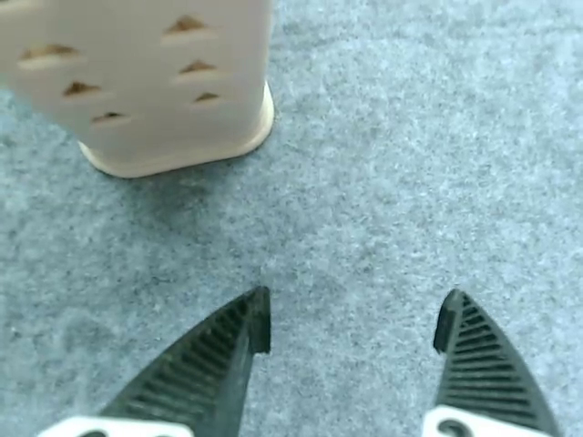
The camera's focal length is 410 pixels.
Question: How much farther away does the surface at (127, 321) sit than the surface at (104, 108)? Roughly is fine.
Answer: About 4 centimetres

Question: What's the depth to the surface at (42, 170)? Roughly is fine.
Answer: About 15 centimetres

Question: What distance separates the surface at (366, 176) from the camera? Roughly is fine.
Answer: About 16 centimetres

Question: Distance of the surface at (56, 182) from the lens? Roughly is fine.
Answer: About 15 centimetres

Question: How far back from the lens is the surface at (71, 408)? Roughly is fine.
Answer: About 14 centimetres

